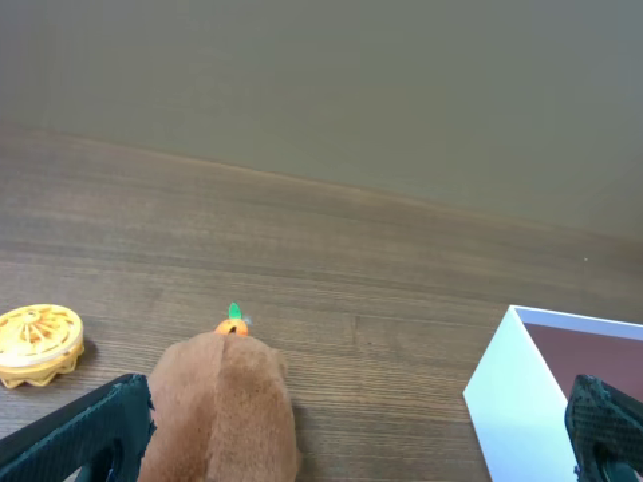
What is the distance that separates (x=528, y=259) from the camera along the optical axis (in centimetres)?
54.4

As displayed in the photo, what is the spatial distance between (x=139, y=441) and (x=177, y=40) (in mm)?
529

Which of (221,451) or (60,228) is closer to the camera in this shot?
(221,451)

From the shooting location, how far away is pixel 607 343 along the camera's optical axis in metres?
0.29

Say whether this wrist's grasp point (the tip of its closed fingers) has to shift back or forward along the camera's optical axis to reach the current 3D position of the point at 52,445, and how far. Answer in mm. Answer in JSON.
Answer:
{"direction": "back", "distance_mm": 25}

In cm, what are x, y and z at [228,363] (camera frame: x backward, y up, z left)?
(-21.4, -5.9, 4.4)

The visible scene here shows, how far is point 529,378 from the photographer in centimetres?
24.1

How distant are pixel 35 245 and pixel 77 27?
28.6 centimetres

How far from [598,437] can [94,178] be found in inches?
20.72

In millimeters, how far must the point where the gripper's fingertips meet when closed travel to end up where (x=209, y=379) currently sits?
128

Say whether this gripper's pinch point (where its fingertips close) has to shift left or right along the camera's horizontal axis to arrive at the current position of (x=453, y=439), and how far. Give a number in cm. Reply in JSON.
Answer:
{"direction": "right", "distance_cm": 8.2}

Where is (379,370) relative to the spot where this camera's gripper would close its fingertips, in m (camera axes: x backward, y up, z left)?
(-0.238, -0.066, -0.037)

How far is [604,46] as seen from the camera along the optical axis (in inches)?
20.37

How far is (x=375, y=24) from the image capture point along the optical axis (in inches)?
20.14

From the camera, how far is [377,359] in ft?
1.12

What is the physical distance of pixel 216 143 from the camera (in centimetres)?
59.1

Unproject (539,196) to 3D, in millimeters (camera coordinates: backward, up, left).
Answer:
(-629, 68, -329)

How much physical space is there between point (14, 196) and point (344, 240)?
12.78 inches

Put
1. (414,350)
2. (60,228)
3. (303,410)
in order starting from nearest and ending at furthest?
(303,410)
(414,350)
(60,228)

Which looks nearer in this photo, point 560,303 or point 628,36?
point 560,303

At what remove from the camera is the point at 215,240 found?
1.448 ft

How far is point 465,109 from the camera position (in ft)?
1.84

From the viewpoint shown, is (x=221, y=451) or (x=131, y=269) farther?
(x=131, y=269)

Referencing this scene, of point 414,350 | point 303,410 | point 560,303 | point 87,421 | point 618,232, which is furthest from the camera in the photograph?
point 618,232

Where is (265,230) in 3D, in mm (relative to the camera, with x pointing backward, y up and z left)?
(-475, 11, 58)

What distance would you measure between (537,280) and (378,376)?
28.3 cm

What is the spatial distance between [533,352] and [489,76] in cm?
41.7
